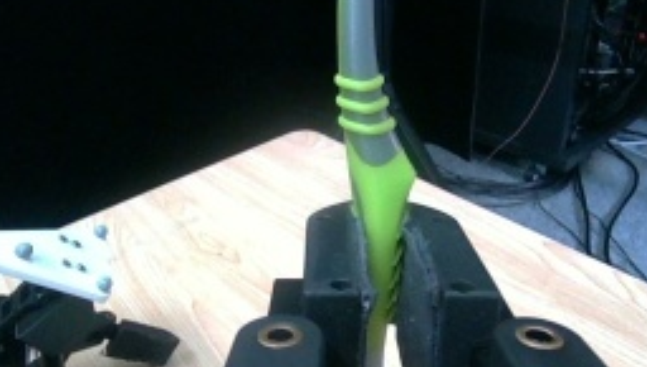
how far away is the slim utensil handle at 372,165 from the camera in this shot
[A] 17 centimetres
[B] 5 centimetres
[C] 10 centimetres
[C]
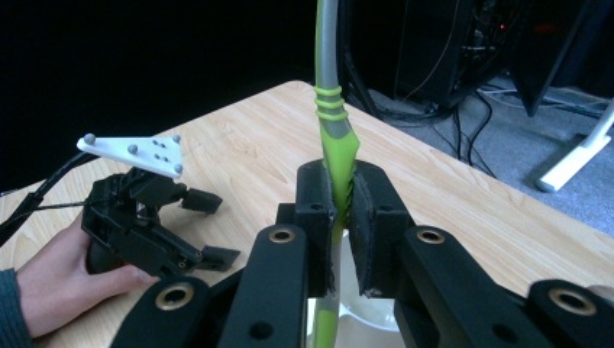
how far away is the surface at 187,271 from the camera in this shot
[A] 48 centimetres
[B] 27 centimetres
[B]
